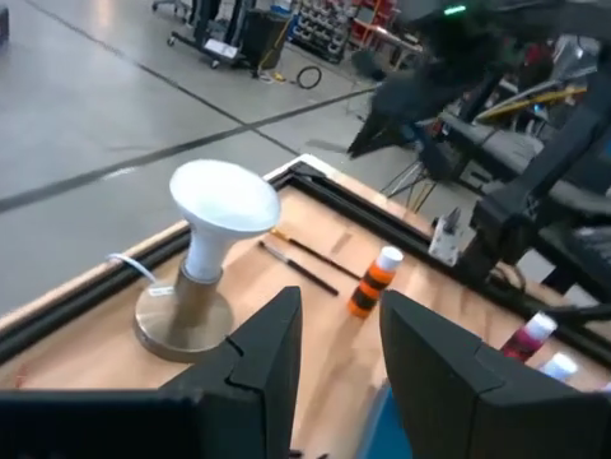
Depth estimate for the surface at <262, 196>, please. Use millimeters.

350

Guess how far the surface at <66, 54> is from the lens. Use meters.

2.97

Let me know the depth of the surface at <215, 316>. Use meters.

0.43

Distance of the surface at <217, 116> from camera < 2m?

No

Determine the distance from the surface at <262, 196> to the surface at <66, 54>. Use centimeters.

335

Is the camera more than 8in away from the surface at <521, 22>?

Yes

